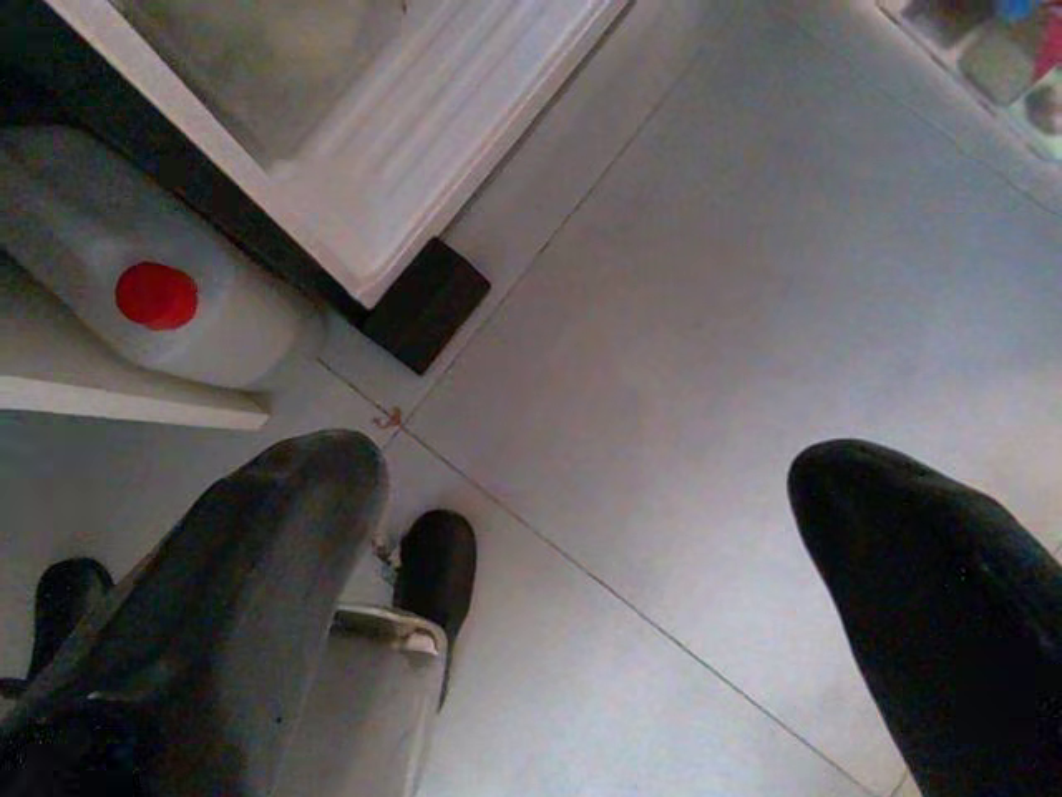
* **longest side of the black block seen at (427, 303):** 0.111 m
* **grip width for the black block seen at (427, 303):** 0.071 m
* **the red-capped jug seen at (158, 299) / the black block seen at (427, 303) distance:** 0.258 m
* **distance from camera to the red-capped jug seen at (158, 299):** 0.416 m
